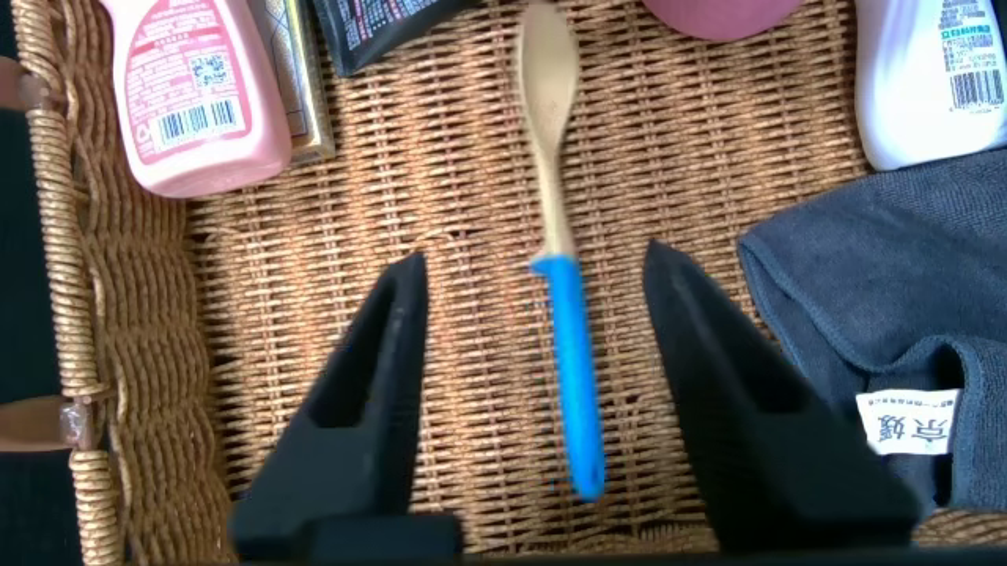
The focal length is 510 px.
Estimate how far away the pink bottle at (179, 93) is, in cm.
16.5
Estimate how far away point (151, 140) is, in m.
0.167
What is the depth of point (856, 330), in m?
0.191
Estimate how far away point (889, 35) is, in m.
0.188
